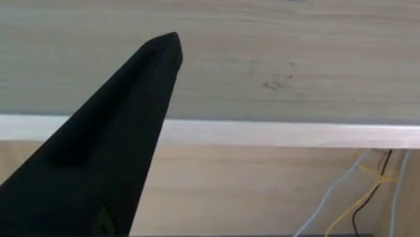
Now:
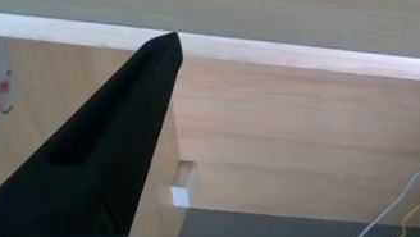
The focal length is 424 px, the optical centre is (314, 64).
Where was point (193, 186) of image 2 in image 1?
hidden
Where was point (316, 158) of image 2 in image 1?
[230, 174]
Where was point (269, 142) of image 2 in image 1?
[175, 163]
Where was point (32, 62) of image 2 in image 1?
out of view
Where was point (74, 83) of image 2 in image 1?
out of view
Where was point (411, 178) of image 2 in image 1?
[333, 187]
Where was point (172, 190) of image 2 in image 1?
hidden
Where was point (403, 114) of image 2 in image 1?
hidden
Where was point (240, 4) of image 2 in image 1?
out of view
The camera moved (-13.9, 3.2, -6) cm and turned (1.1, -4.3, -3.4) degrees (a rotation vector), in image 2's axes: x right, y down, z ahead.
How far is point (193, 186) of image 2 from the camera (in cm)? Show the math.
Match in image 1: hidden, so can't triangulate
Estimated depth ≈ 108.4 cm
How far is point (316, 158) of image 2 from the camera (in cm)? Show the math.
Match in image 1: (230, 174)
Lens distortion: small
Without the rotation = (230, 174) rotated by (-1.1, 4.3, 3.4) degrees = (256, 177)
Disparity in x = 256 - 316 = -60 px
Pixels from centre = 256 - 314 = -58 px
Depth = (focal length · move right - pixels from centre · move ahead) / disparity = (424 · (-13.9) - (-58) · (-6)) / (-60) = (-5893.6 - 348) / (-60) = -6241.6 / (-60) = 104.0 cm
